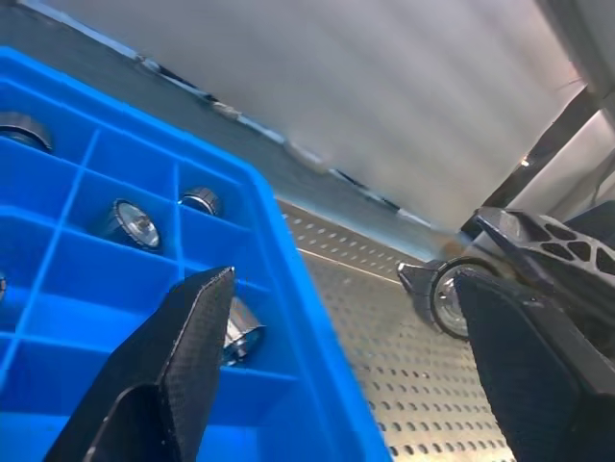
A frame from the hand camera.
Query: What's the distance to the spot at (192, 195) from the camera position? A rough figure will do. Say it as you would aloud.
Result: Two hundred fifty millimetres.
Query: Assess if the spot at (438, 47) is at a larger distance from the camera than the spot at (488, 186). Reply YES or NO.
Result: NO.
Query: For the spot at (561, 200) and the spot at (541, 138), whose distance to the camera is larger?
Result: The spot at (561, 200).
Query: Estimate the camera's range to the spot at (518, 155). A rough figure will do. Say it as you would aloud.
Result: Eight hundred forty-three millimetres.
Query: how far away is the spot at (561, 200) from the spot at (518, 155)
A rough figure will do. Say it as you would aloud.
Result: Two hundred eighty millimetres.
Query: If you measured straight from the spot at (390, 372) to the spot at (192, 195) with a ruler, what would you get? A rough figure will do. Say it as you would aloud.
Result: Two hundred twelve millimetres.
